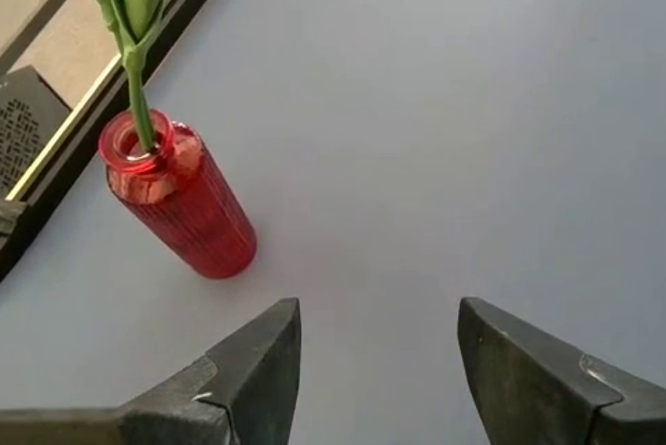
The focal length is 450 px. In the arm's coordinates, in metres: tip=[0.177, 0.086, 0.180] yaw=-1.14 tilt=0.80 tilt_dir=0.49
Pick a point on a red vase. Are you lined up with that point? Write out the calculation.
Red vase: pixel (176, 197)
Spot straight below the gripper: (375, 403)
Gap right in the image ≈ -0.095 m
Gap up in the image ≈ 0.085 m
Image right, in the arm's axes = (cos(yaw), sin(yaw)) = (cos(-1.14), sin(-1.14)) = (0.418, -0.909)
Image up, in the arm's axes = (-sin(yaw), cos(yaw)) = (0.909, 0.418)
Move = gap right × image right + gap up × image up = -0.095 × (0.418, -0.909) + 0.085 × (0.909, 0.418) = (0.038, 0.122) m
Goal = tip + move = (0.177, 0.086) + (0.038, 0.122) = (0.215, 0.208) m
Distance to move = √(0.038² + 0.122²) = 0.128 m
Lined up (within 0.02 m)? 0.128 ≥ 0.02, so no
